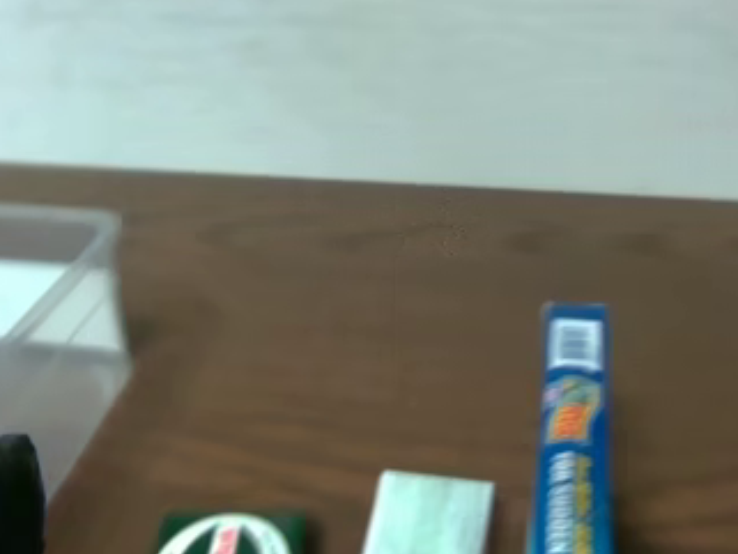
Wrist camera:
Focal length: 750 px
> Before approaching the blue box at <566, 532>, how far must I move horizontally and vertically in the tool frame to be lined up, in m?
Right 0.05 m / down 0.10 m
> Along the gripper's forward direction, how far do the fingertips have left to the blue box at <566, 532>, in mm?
Approx. 90 mm
